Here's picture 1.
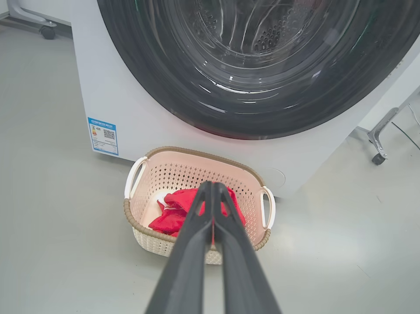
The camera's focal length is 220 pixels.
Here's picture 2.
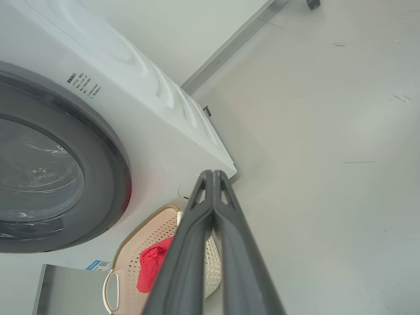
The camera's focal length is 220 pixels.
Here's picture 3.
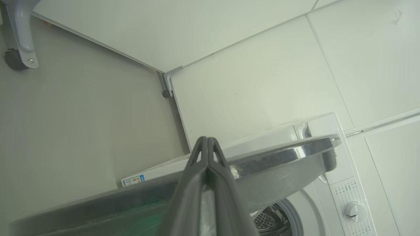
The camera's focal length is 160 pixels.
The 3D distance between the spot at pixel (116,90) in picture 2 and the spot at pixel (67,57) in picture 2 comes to 8 cm.
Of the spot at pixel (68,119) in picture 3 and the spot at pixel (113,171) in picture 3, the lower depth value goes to the spot at pixel (68,119) in picture 3.
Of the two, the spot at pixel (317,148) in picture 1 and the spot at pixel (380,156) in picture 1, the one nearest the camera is the spot at pixel (317,148) in picture 1.
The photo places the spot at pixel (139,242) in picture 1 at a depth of 36 cm.
